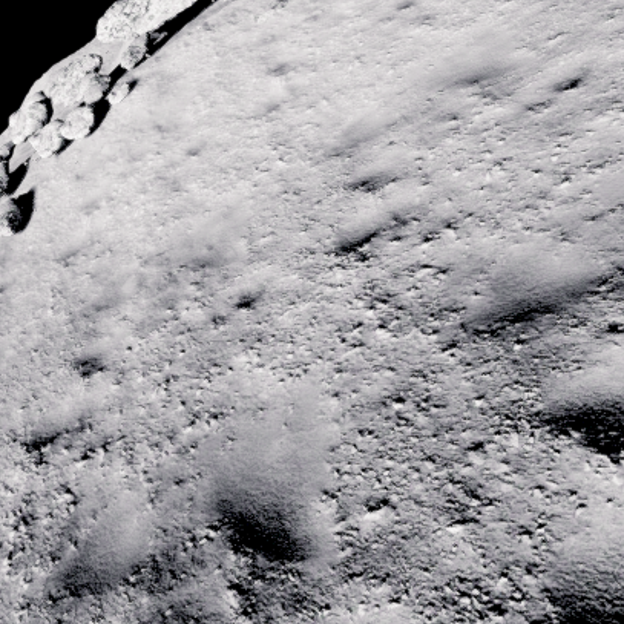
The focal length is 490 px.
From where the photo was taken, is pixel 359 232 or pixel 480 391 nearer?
pixel 480 391

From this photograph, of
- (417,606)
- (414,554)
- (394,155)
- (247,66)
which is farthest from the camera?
(247,66)

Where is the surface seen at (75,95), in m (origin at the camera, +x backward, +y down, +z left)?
(-12.65, -4.75, 5.22)

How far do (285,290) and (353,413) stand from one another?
2051mm

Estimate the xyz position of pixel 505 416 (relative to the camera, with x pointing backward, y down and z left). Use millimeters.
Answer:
(-2974, 677, -1250)

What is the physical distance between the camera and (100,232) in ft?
29.4

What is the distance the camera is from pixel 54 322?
772 cm

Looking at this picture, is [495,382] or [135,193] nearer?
[495,382]

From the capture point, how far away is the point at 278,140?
794 cm

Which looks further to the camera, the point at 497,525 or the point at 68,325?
the point at 68,325

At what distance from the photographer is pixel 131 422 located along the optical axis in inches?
208

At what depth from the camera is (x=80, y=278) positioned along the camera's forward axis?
8306mm

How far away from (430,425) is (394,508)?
629 mm

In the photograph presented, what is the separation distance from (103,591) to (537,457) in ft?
11.3

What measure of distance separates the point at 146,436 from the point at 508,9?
7185mm

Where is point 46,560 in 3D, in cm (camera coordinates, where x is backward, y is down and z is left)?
(-445, 224, 234)

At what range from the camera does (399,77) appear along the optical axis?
7401 millimetres

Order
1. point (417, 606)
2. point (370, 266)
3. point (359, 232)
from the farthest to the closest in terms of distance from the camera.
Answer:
1. point (359, 232)
2. point (370, 266)
3. point (417, 606)

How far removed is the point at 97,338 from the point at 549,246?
5616 mm

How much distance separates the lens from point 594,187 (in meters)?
4.06

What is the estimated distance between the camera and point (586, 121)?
4.66 metres

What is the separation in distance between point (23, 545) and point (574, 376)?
16.8 feet

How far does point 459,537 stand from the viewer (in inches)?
101
